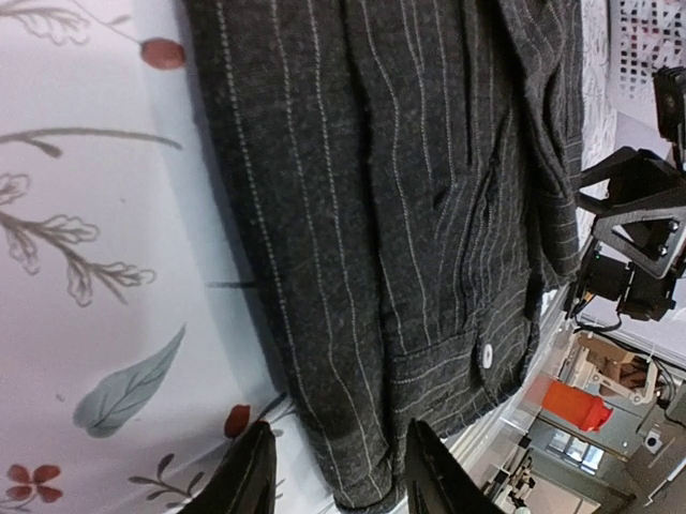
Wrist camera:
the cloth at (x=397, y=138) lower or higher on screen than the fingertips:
higher
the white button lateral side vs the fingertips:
right
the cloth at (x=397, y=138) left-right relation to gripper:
right
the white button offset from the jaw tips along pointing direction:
5.5 centimetres
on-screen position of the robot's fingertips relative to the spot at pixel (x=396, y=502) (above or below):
above
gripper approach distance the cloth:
2.4 centimetres
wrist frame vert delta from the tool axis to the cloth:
7.6 centimetres up
